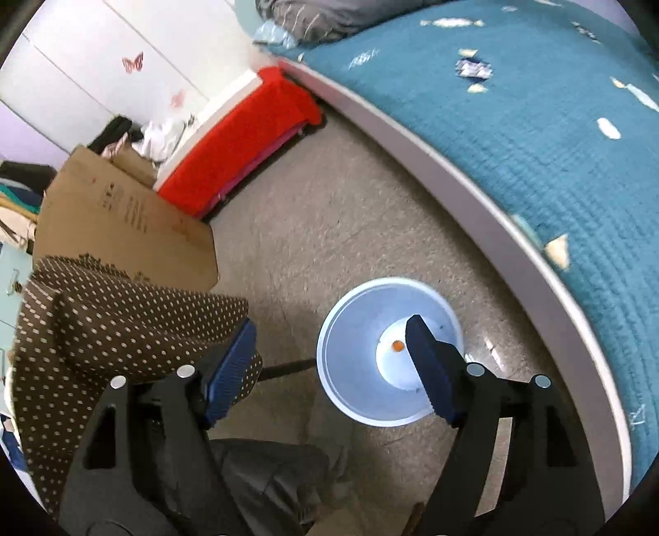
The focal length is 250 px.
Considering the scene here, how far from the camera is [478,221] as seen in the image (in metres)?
0.296

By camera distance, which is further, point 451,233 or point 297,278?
point 297,278

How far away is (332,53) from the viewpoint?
0.515 metres

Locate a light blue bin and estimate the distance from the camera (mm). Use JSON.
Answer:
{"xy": [354, 330], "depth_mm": 516}

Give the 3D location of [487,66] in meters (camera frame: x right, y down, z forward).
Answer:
(0.268, -0.323, 0.281)

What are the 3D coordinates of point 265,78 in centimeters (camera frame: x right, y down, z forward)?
(-26.7, -72.7, 84.1)

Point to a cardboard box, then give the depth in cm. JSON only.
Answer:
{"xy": [124, 223], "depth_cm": 67.2}

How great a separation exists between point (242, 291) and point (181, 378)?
3.033ft

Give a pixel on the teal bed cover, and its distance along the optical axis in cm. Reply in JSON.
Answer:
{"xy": [536, 144], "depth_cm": 20.6}

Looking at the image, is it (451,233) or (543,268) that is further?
(451,233)

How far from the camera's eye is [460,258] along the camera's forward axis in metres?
0.612

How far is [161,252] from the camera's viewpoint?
80.6 cm

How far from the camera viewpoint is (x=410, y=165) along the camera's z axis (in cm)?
43.3

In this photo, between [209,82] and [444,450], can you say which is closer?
[444,450]

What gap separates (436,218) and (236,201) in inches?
36.52

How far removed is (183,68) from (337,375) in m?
1.404

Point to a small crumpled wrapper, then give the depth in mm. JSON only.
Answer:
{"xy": [474, 68], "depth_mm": 291}

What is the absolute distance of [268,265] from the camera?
0.925 metres

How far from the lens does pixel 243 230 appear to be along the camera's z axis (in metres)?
1.071

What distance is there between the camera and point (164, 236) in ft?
2.797

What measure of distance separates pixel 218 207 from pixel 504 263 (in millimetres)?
1296
